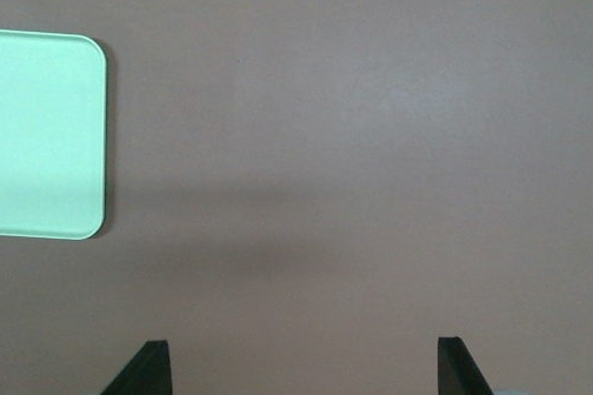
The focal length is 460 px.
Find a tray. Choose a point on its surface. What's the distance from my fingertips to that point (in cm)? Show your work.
Where the fingertips would meet: pixel (304, 345), depth ≈ 16.4 cm
Tray: pixel (30, 88), depth ≈ 58.5 cm
Ahead = object depth − fingertip depth = 58.5 − 16.4 = 42.1 cm
Right of the fingertips ≈ -38.5 cm
Down from the fingertips ≈ -17.8 cm
Total distance = √(ahead² + right² + down²) = √(42.1² + (-38.5)² + (-17.8)²) = 59.8 cm
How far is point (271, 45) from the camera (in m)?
0.586
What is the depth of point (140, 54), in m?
0.585
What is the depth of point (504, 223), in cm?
61.4
